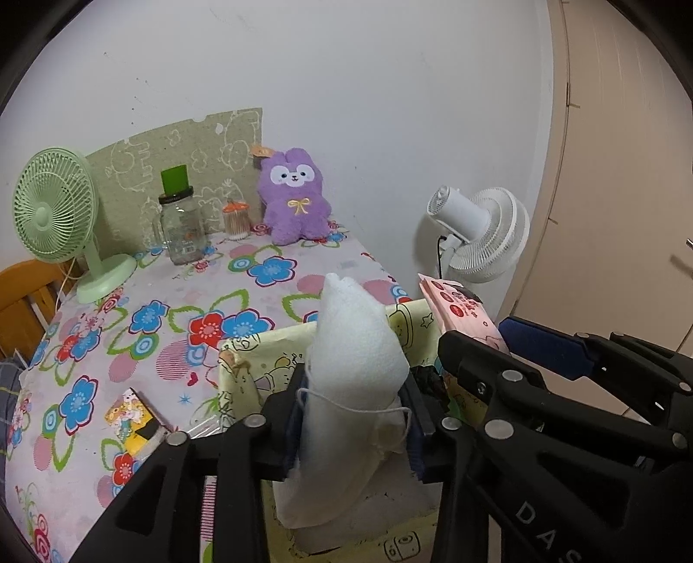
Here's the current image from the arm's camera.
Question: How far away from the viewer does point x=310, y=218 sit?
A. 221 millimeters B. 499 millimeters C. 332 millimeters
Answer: B

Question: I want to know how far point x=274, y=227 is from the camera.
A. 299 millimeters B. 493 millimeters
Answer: B

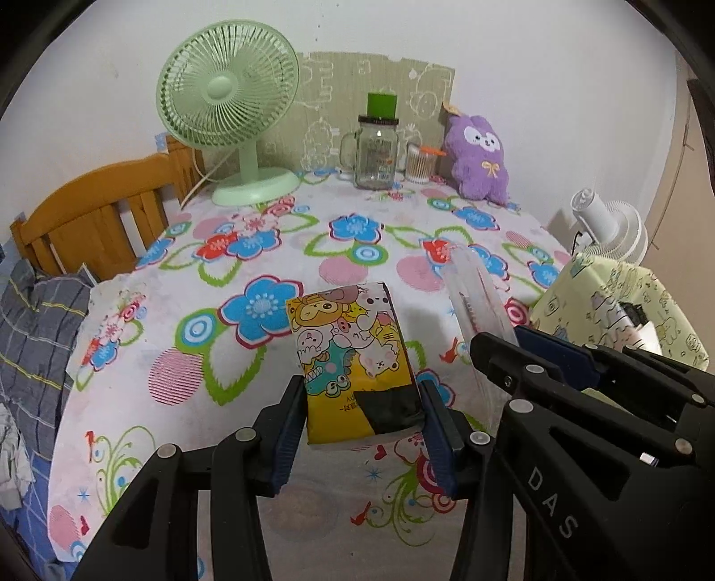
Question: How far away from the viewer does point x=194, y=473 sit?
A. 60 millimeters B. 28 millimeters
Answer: A

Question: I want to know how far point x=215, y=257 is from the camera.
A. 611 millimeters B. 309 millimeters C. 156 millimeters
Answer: B

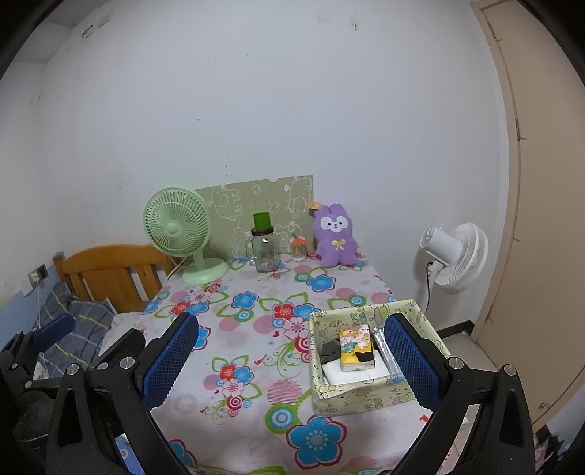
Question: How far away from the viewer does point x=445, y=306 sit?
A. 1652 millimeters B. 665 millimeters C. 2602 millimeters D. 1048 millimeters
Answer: D

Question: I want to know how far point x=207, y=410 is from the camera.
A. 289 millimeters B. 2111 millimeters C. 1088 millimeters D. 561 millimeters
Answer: A

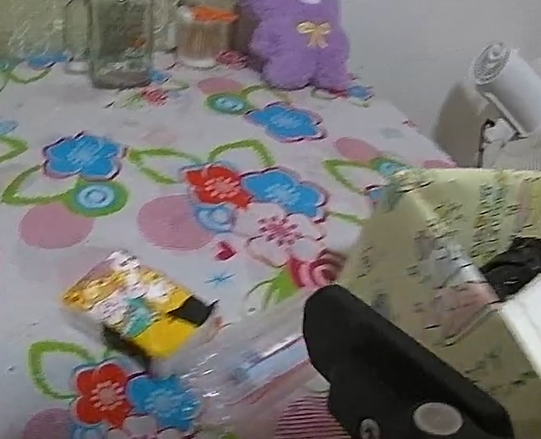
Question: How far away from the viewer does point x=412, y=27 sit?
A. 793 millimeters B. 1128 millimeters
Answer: A

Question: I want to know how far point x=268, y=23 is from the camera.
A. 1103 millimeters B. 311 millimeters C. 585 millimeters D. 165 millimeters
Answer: C

